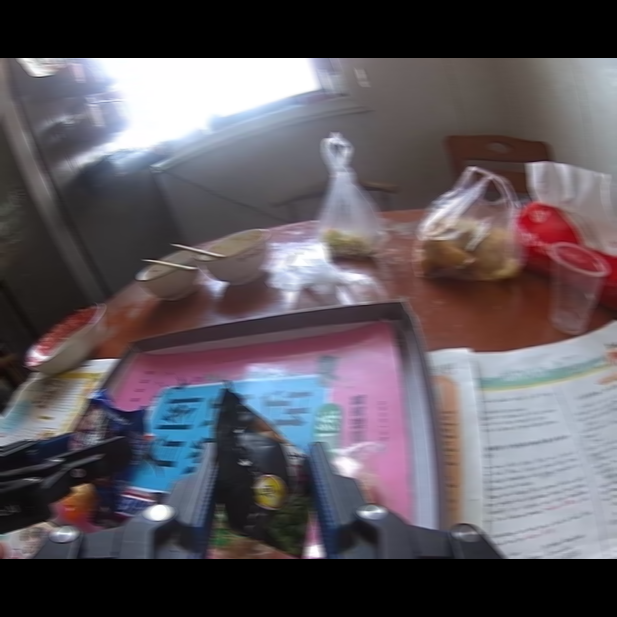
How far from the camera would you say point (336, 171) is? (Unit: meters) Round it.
0.44 m

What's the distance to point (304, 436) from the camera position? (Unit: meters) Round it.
0.21 m

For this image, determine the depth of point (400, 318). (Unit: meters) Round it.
0.27 m

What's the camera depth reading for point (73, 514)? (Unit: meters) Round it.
0.16 m

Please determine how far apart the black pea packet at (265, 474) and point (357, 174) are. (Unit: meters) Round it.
1.27 m

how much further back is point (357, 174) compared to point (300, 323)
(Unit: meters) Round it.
0.89 m

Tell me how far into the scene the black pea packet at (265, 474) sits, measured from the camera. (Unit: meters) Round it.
0.08 m

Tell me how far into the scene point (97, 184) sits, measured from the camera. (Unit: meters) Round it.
0.81 m

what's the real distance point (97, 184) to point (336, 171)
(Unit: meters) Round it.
0.82 m

